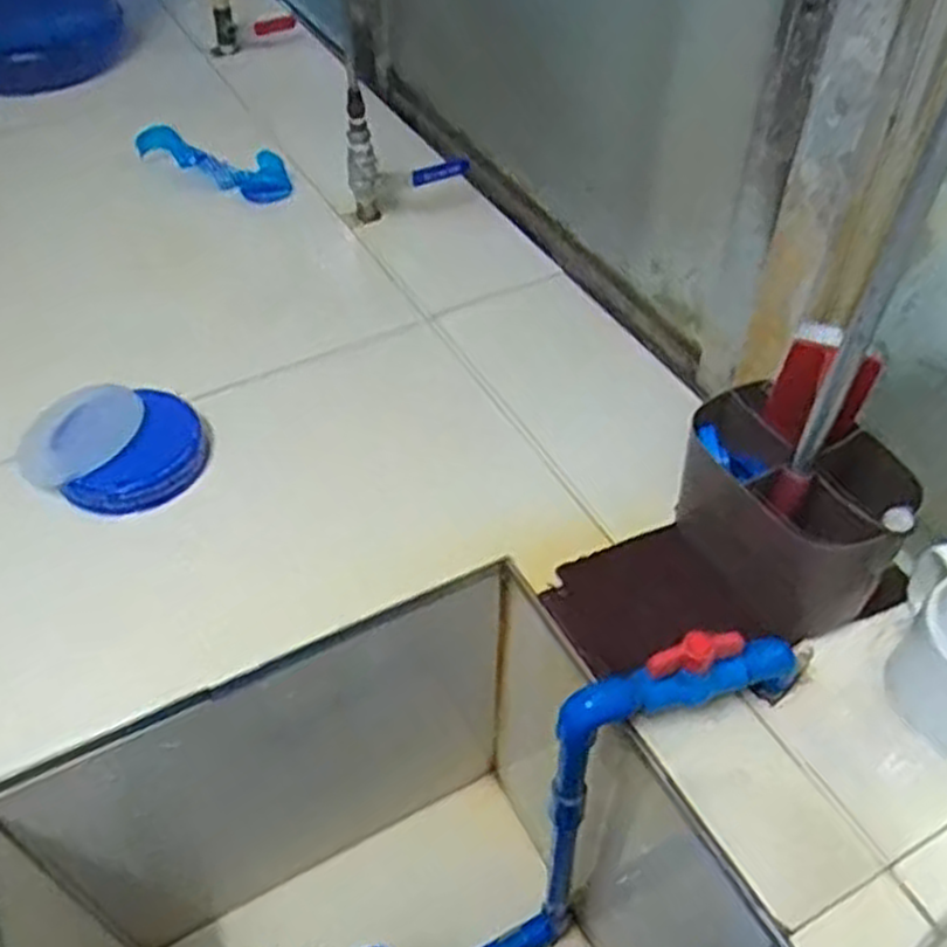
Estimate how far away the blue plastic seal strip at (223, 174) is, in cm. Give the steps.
Edge pixels: (135, 145), (292, 184)
True size ≈ 18.5 cm
Apparent size = √((292 - 135)² + (184 - 145)²) = 162 px
Focal length ≈ 930 px
Depth = focal length · true size / apparent size = 930 · 18.5 / 162 = 106.2 cm
